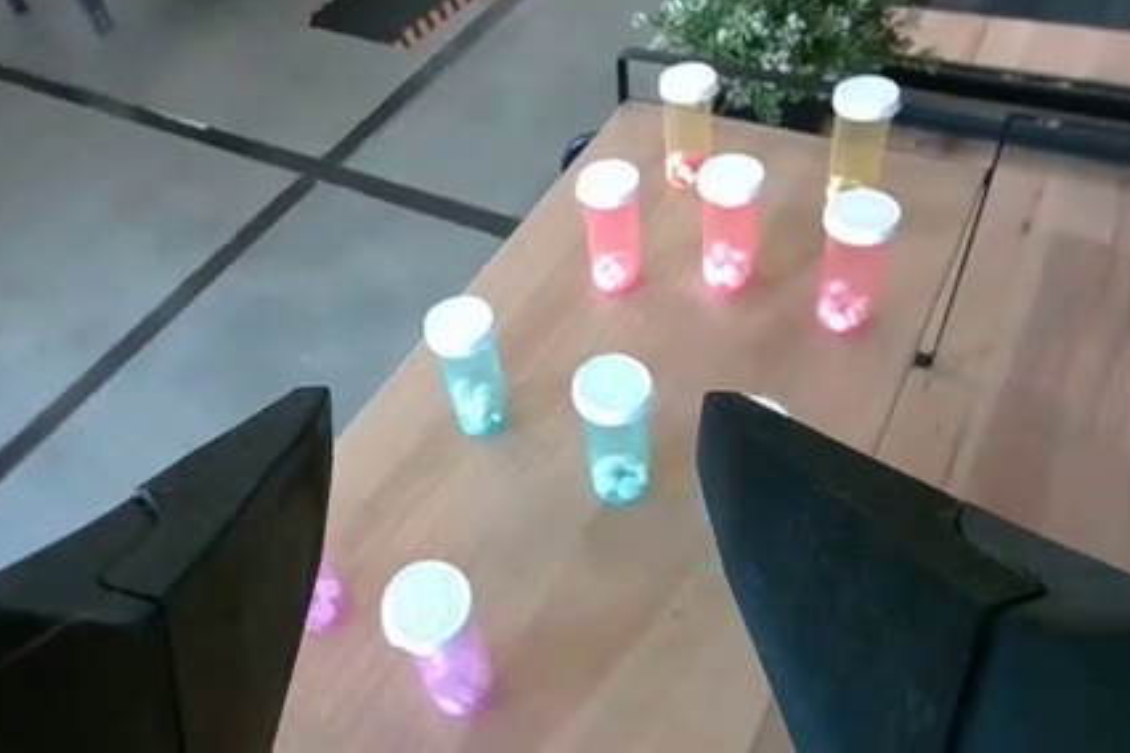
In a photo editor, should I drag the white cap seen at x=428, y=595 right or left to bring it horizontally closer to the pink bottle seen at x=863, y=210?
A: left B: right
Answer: B
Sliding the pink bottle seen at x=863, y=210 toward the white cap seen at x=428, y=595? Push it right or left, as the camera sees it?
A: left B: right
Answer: A
